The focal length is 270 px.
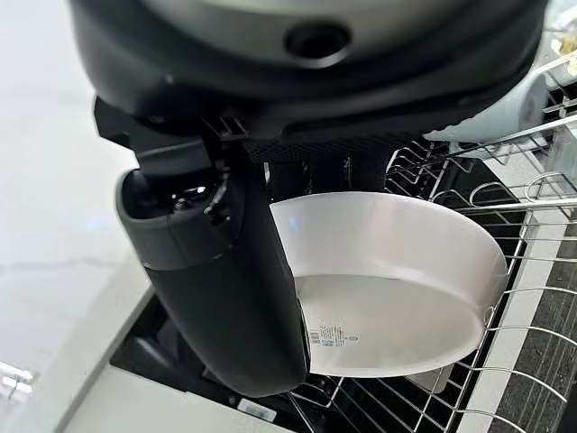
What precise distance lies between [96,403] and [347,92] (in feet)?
1.176

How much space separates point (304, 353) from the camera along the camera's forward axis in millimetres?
90

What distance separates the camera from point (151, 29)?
1.55 inches

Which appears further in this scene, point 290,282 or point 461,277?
point 461,277

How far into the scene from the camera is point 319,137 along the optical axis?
0.203ft

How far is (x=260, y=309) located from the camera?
0.066 metres

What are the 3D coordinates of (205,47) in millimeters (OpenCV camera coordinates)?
(-12, -27, 41)

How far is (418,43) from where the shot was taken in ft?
0.132

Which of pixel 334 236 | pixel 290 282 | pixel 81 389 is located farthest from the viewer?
pixel 81 389

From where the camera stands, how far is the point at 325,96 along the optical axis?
0.047 metres

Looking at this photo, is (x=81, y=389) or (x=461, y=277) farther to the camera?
(x=81, y=389)

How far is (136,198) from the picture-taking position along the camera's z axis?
56mm

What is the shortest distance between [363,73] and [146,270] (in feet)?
0.190

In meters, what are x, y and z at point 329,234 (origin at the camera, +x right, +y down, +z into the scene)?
(0.017, 0.003, 0.107)

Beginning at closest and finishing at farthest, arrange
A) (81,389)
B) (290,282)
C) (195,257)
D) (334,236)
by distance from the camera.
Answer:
1. (195,257)
2. (290,282)
3. (334,236)
4. (81,389)

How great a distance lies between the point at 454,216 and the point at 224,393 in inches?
12.42

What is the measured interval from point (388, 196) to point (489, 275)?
66 mm

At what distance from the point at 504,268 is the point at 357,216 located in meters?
0.090

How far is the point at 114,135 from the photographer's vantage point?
0.053 meters

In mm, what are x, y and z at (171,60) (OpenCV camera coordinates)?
(-18, -25, 41)

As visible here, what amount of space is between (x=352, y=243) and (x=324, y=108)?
0.065m

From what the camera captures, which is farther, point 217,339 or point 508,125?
point 508,125

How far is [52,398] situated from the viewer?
0.242 m
